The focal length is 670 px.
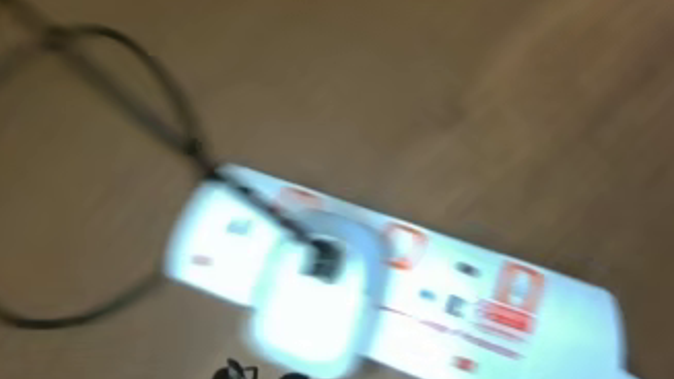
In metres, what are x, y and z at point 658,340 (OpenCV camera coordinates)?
(0.143, 0.068, 0.318)

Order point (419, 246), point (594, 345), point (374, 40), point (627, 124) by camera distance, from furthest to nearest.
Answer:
point (374, 40) > point (627, 124) > point (419, 246) > point (594, 345)

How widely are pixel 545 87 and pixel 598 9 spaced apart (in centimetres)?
5.2

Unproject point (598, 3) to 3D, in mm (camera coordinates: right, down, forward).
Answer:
(136, -98, 359)

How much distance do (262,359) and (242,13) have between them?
0.647 ft

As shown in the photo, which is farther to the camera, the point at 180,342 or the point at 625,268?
the point at 180,342

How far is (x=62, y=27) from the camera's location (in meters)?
0.407

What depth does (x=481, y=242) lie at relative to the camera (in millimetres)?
339

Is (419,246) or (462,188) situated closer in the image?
(419,246)

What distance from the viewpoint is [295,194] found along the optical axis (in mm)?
337

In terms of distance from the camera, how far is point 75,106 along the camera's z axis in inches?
15.42

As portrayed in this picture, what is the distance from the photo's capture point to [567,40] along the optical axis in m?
0.356

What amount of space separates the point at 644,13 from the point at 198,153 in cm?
24.6

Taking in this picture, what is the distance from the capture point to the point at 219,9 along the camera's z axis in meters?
0.392

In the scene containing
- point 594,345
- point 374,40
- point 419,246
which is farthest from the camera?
point 374,40

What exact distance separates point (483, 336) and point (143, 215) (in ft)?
0.626

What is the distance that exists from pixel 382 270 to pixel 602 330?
3.77 inches

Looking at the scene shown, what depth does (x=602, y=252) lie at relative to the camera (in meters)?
0.329

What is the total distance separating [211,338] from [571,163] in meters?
0.202

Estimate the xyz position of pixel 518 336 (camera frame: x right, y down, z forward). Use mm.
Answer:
(77, 63, 300)

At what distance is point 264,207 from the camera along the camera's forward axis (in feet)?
1.084

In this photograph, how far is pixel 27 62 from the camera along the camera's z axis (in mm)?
404

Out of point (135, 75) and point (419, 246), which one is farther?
point (135, 75)
